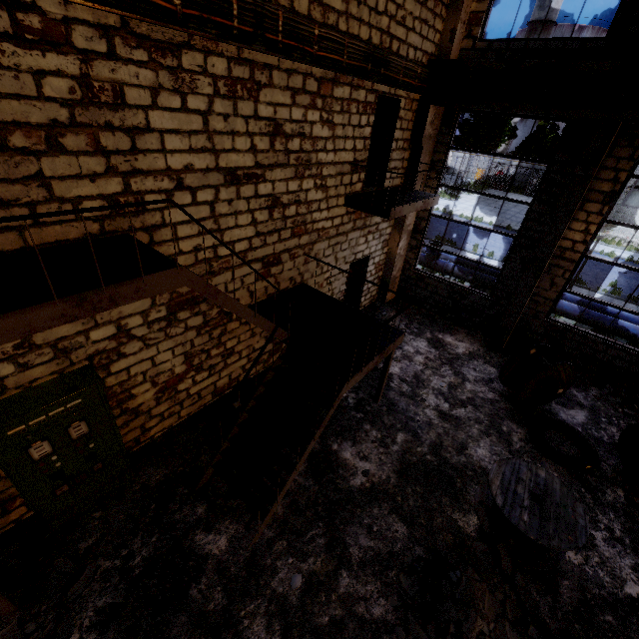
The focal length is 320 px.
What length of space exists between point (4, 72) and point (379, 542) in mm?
7771

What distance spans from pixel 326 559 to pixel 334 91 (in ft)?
28.3

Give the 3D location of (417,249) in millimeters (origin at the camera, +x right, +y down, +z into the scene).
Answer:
(3600, -2577, 11695)

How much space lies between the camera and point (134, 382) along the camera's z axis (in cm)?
574

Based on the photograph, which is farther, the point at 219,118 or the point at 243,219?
the point at 243,219

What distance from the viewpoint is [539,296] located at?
9.77 metres

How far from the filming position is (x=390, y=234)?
11273mm

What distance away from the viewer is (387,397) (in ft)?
27.3

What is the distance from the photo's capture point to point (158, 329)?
5664 millimetres

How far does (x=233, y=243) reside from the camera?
6.13m

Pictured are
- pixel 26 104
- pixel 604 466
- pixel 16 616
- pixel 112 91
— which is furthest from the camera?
pixel 604 466

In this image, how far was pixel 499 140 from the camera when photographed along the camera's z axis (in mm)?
48844

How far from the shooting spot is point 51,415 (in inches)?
170

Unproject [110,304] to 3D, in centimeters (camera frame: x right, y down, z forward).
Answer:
(-225, -17, 343)

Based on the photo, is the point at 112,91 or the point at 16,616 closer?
the point at 112,91

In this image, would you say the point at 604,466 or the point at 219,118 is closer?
the point at 219,118

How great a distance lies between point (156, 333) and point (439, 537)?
6145 mm

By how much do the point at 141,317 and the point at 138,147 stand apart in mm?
2548

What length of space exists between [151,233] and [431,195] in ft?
25.9

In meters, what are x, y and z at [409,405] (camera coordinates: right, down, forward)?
(2.31, 2.21, 8.16)

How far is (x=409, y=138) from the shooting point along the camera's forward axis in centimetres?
954

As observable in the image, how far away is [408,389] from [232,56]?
7921mm

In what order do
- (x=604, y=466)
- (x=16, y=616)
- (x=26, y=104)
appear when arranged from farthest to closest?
(x=604, y=466)
(x=16, y=616)
(x=26, y=104)
